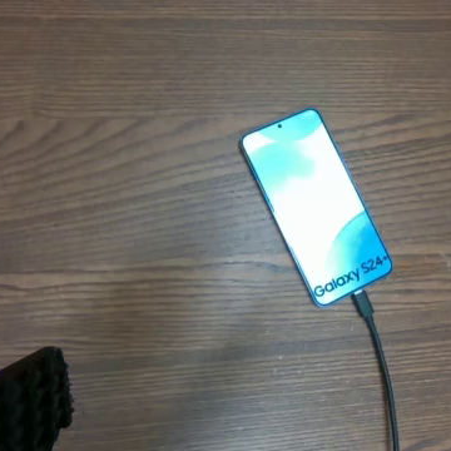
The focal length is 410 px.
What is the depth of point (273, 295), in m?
0.337
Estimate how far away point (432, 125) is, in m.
0.377
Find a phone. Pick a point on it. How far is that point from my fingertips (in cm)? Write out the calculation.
Where the fingertips would meet: at (261, 370), depth ≈ 9.5 cm
Phone: at (302, 174), depth ≈ 34.3 cm
Forward = object depth - fingertip depth = 34.3 - 9.5 = 24.8 cm
Right of the fingertips ≈ 3.2 cm
Down from the fingertips ≈ -7.7 cm
Straight-line distance = √(forward² + right² + down²) = √(24.8² + 3.2² + (-7.7)²) = 26.2 cm
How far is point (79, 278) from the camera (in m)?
0.317
